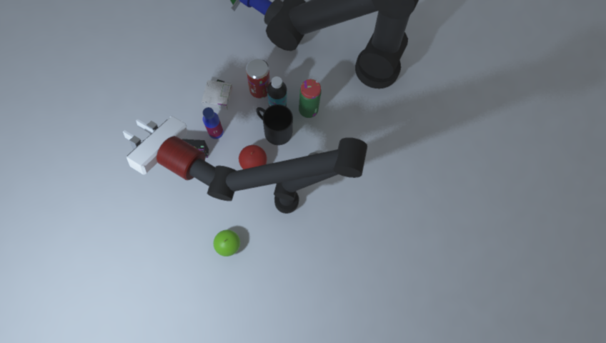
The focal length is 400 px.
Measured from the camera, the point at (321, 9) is 109.3 cm away.
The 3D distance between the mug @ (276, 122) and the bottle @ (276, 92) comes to 11.0 cm.
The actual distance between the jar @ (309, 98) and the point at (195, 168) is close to 43.8 cm.
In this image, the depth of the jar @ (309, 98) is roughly 112.0 cm.
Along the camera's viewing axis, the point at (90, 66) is 126.4 cm out.
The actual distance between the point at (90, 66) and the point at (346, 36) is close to 82.6 cm.
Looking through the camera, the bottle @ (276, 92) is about 114.3 cm away.
